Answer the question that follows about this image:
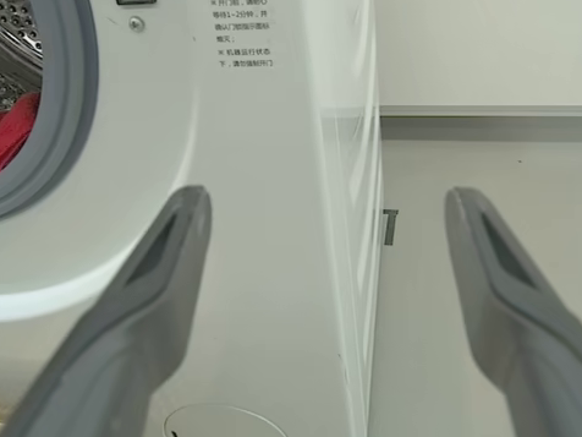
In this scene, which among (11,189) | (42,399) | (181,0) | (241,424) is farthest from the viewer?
(241,424)

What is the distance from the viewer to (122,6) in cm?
31.8

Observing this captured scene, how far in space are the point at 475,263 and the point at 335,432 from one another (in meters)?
0.422

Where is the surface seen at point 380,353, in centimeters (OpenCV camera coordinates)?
(10.1, 15.0, 68.7)

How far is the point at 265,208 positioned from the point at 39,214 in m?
0.167

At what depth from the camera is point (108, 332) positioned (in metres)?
0.080

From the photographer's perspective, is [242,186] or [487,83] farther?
[487,83]

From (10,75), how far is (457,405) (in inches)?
25.66

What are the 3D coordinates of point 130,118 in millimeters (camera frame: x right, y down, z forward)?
(-96, -61, 359)

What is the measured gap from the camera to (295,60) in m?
0.303

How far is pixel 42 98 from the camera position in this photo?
355mm

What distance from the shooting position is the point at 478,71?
91.3 cm

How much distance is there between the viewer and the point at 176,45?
325 millimetres

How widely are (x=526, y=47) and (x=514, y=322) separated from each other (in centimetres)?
89.5

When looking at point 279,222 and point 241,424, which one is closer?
point 279,222

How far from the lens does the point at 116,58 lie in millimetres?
337

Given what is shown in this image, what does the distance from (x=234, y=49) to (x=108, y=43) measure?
7.9 centimetres

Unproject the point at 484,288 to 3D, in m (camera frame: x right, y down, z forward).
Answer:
(0.031, 0.011, 0.095)

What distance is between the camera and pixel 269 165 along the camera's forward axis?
1.128 feet

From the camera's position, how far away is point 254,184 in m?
0.352

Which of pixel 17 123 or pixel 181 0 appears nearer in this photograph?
pixel 181 0

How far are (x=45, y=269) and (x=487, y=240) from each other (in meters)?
0.404

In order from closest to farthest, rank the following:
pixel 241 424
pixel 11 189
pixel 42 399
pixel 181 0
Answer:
1. pixel 42 399
2. pixel 181 0
3. pixel 11 189
4. pixel 241 424
